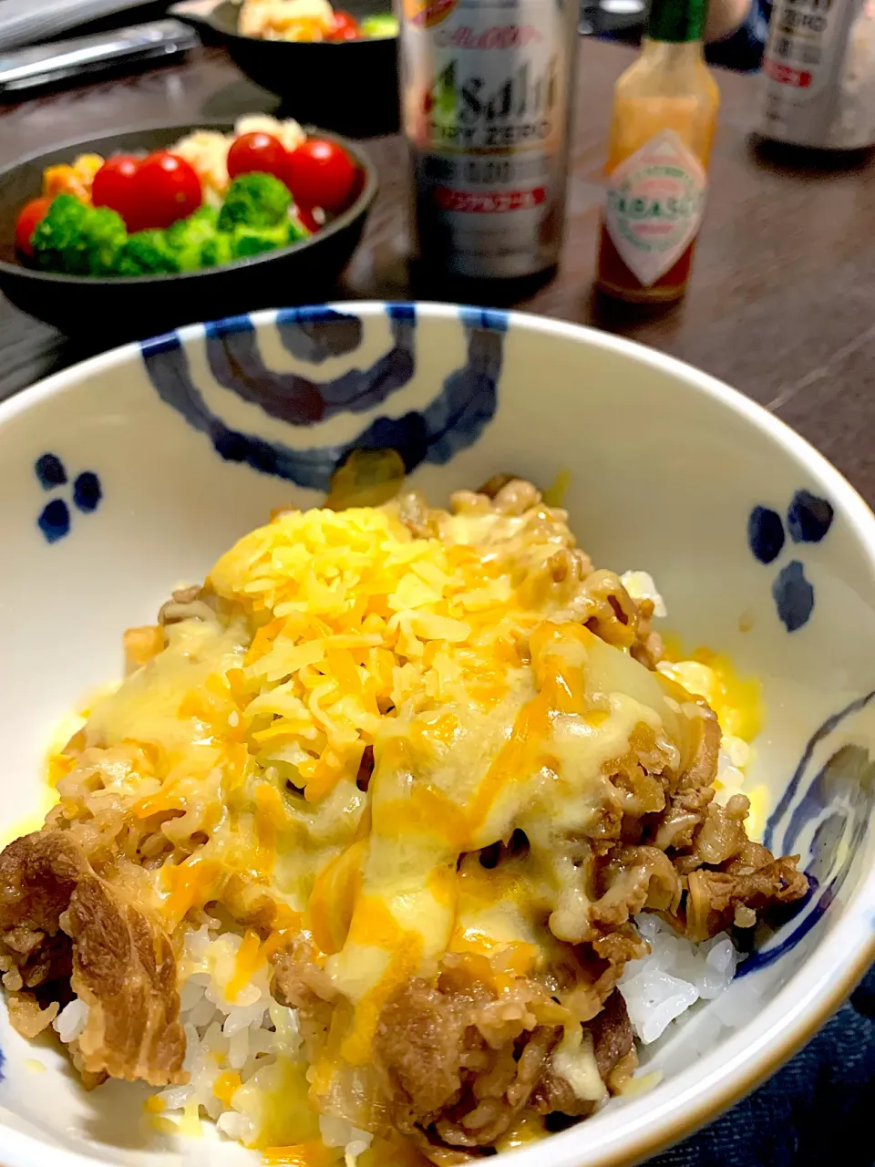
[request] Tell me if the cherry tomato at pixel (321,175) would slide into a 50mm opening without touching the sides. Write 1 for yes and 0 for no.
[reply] 1
